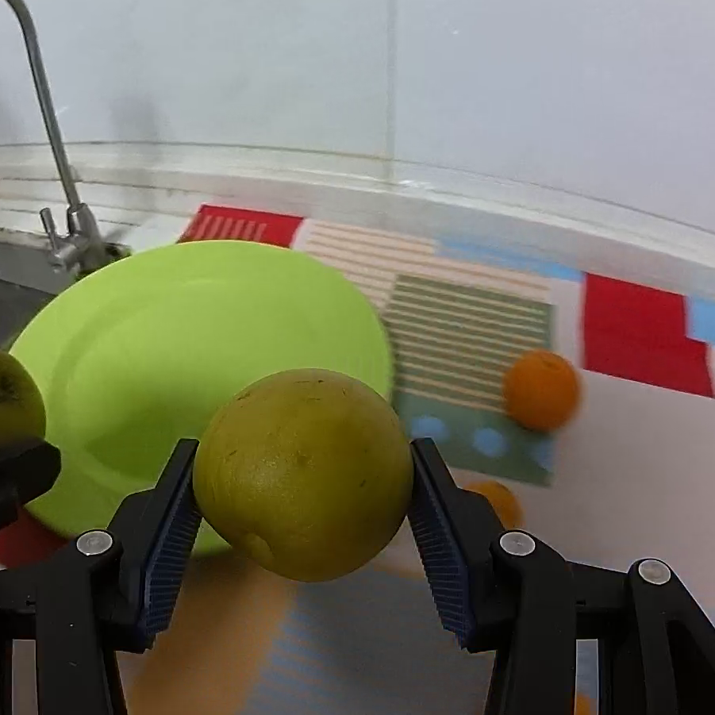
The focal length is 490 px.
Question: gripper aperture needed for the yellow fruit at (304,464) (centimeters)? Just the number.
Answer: 4.4

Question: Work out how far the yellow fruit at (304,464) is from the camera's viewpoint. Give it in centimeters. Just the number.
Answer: 8.7

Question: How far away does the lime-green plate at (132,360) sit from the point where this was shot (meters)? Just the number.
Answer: 0.269

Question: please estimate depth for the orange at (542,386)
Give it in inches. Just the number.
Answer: 8.4

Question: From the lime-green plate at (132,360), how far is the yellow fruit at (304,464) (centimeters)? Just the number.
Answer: 20.7

